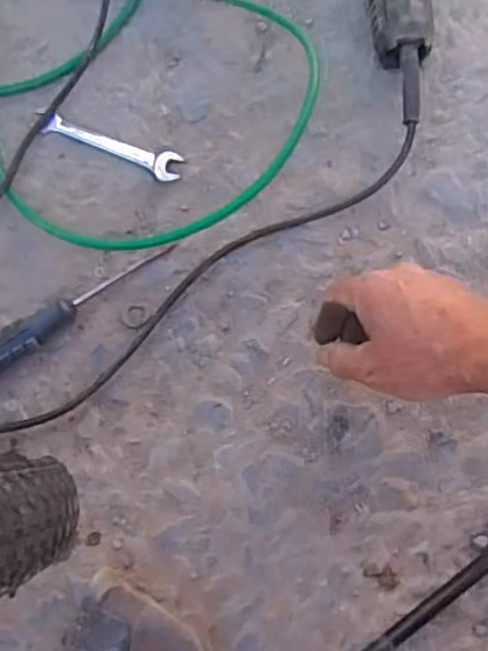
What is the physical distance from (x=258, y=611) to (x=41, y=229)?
339mm

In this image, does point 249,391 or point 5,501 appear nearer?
point 5,501

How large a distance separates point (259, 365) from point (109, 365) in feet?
0.389

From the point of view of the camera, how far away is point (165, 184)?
1.935ft

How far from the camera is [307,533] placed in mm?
511

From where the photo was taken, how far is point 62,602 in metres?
0.495

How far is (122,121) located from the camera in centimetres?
60.6

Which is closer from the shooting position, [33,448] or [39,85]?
[33,448]

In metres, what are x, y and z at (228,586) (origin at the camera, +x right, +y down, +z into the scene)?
(-0.011, 0.183, 0.499)

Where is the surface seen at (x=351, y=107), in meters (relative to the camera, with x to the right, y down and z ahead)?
(0.096, -0.194, 0.613)

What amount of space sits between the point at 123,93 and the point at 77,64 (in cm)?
5.0

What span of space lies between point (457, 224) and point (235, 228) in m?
0.185

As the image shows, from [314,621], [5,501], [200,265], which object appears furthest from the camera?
[200,265]

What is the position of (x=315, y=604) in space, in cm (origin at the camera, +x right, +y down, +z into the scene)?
(5.0, 19.5, 49.7)

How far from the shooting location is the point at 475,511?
0.521m

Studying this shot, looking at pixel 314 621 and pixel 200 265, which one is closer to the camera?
pixel 314 621

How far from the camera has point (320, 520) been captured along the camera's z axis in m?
0.513

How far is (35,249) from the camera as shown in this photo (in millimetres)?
570

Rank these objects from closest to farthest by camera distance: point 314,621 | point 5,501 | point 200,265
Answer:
point 5,501
point 314,621
point 200,265

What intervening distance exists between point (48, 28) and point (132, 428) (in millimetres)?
385

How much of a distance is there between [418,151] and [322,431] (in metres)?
0.259

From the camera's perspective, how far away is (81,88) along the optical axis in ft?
2.013

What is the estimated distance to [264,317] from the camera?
0.557 m
